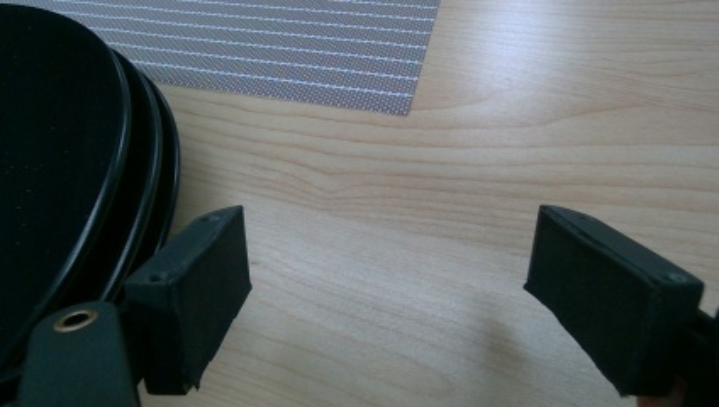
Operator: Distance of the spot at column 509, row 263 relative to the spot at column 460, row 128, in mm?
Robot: About 65 mm, straight-line.
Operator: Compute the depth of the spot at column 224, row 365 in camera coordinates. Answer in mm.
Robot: Roughly 116 mm from the viewpoint.
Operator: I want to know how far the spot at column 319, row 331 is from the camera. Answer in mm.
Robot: About 119 mm.
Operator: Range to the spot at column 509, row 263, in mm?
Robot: Estimated at 127 mm.
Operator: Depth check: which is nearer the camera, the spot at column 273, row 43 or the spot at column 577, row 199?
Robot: The nearer one is the spot at column 577, row 199.
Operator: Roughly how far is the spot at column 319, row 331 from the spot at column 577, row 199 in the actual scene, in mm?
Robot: About 106 mm.
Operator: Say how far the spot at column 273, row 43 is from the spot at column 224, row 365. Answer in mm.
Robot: roughly 168 mm
